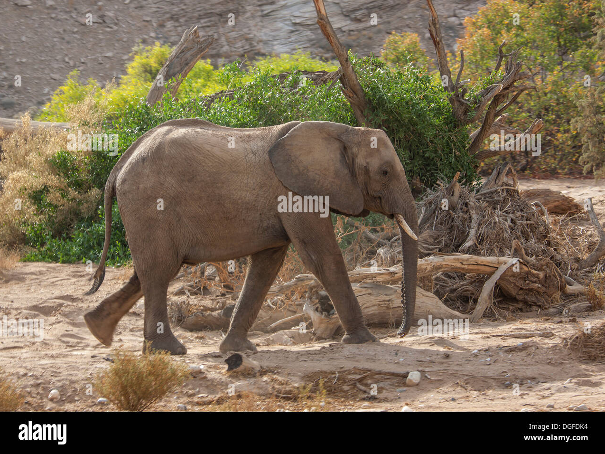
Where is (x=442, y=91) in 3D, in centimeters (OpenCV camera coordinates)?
(266, -259, 1243)

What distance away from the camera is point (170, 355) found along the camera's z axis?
6.63 metres

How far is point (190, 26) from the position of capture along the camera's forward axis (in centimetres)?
3607

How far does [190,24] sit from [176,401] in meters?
33.6

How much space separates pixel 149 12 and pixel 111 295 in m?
33.4

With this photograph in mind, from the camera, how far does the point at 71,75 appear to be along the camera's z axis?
3248cm

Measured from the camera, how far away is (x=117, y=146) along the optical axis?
44.5 ft

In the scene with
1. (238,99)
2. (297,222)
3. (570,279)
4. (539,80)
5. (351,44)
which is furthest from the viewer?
(351,44)

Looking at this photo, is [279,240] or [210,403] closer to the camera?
[210,403]

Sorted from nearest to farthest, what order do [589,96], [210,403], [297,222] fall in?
1. [210,403]
2. [297,222]
3. [589,96]

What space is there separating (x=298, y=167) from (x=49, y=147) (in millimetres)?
9795

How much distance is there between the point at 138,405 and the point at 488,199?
7082 millimetres

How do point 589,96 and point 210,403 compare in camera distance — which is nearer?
point 210,403

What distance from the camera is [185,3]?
37.3m

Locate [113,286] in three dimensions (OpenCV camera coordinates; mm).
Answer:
(-3249, 1016, 11199)

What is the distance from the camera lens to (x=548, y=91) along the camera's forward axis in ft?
65.9

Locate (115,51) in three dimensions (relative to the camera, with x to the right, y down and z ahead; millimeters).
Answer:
(-10155, -9523, 35355)

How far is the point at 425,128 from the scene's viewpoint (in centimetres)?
1174

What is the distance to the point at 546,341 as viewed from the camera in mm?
6860

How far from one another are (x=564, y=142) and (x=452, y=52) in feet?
39.6

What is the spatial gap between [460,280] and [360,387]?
4.28 metres

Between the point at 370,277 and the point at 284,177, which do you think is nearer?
the point at 284,177

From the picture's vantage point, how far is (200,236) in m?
6.74
